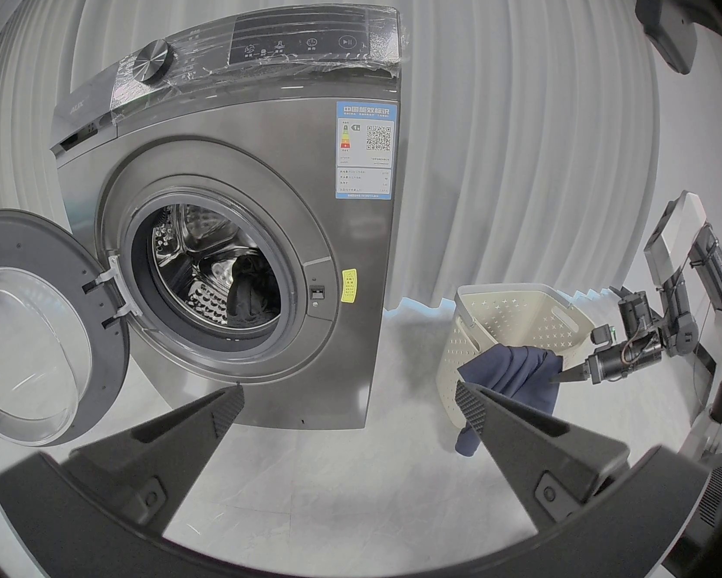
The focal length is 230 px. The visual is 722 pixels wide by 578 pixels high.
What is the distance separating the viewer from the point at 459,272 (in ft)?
3.299

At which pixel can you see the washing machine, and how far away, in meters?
[345,289], 0.317 meters

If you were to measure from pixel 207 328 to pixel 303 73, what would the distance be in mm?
487

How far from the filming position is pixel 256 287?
0.515 m

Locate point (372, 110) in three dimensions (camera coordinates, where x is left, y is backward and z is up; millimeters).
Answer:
(-15, -200, 191)

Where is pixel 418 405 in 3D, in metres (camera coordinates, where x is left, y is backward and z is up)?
(-0.182, -0.655, -0.365)

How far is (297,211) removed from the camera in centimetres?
25.9

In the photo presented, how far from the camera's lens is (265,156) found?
8.49 inches

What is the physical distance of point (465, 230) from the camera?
901 mm

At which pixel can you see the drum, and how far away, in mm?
(190,244), 555 mm

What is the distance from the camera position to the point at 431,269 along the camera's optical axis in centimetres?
98.0

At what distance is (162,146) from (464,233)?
100.4 centimetres

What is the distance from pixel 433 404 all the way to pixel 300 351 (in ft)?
1.642

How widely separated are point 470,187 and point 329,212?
0.815 meters

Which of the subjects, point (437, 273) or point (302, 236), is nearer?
point (302, 236)

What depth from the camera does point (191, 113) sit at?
170 millimetres

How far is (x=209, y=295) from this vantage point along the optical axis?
59.3 centimetres

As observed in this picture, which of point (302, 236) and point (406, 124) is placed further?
point (406, 124)

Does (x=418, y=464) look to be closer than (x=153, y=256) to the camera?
No
